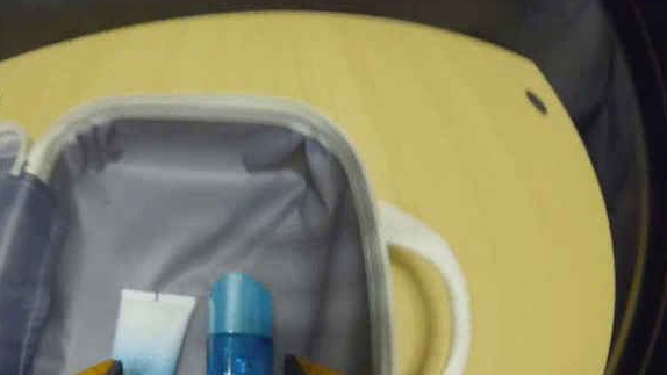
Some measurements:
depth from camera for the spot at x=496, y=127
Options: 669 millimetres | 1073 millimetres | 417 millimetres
417 millimetres
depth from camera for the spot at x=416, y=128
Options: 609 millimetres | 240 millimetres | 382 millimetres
382 millimetres
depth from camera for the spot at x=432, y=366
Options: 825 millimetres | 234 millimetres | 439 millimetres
234 millimetres
